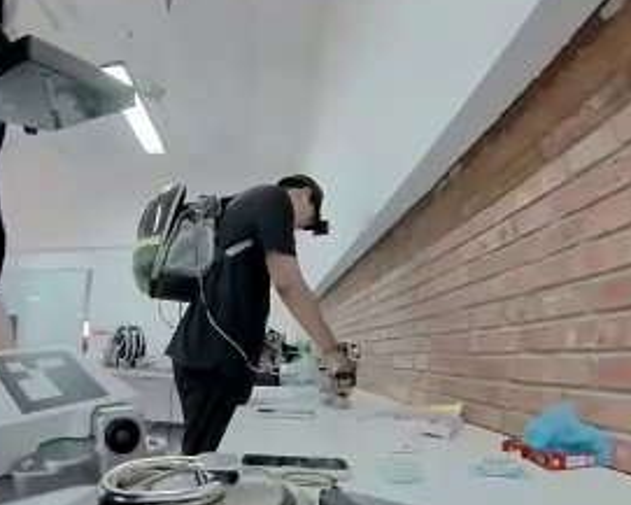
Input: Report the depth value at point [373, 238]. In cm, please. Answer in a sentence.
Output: The distance between the lens and point [373, 238] is 152.2 cm.
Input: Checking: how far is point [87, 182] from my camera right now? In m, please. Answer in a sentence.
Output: Point [87, 182] lies at roughly 3.464 m from the camera.
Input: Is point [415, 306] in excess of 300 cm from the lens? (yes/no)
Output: No
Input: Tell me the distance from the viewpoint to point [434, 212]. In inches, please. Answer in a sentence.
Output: Along the camera's viewing axis, point [434, 212] is 43.4 in out.
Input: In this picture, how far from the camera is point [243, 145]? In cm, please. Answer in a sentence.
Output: Point [243, 145] sits 370.8 cm from the camera.
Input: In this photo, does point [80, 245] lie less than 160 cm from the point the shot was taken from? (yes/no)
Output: No
